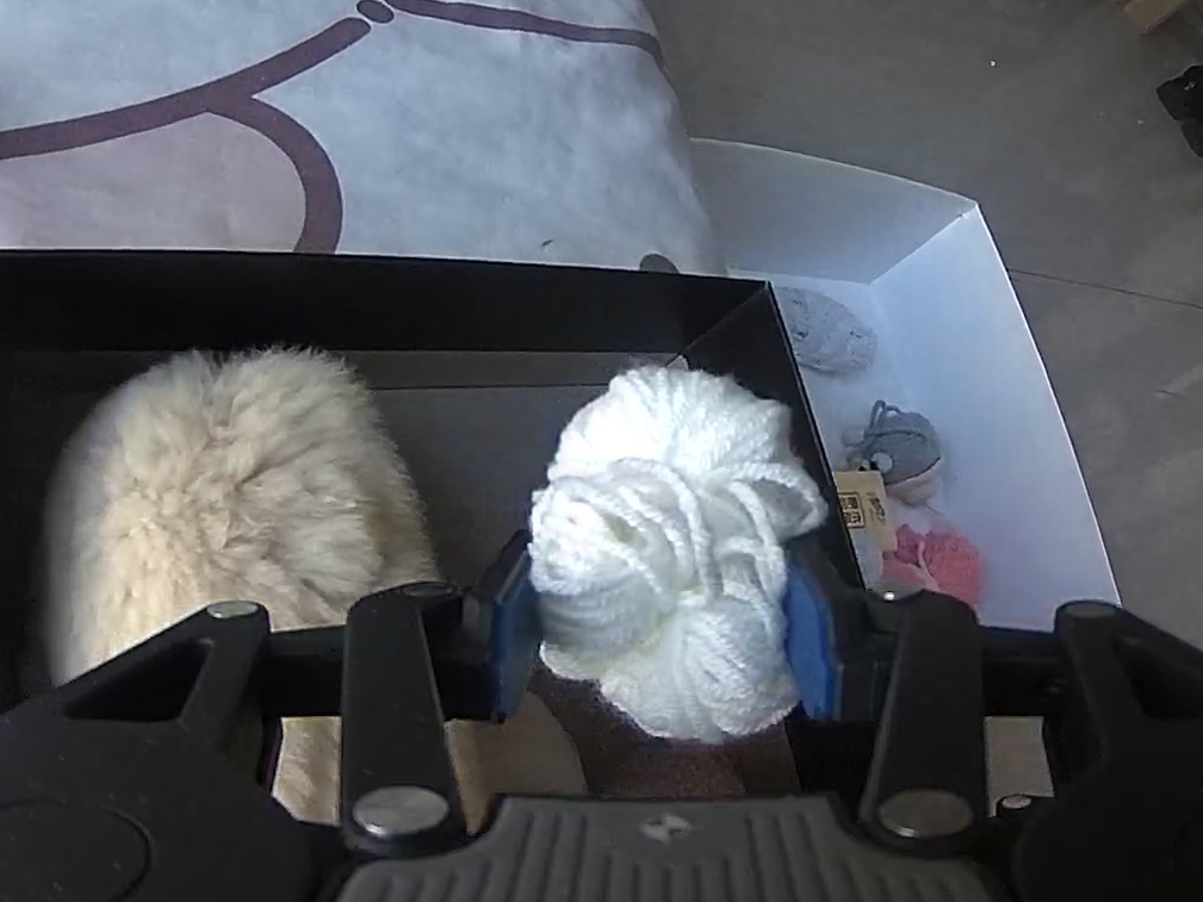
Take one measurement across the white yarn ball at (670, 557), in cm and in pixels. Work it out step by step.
Physical span ≈ 6.2 cm
Edge pixels: (645, 729), (698, 372)
Apparent span = √((698 − 645)² + (729 − 372)²) = 361 px
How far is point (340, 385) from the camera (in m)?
0.176
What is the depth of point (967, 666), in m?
0.082
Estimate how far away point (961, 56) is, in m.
1.002
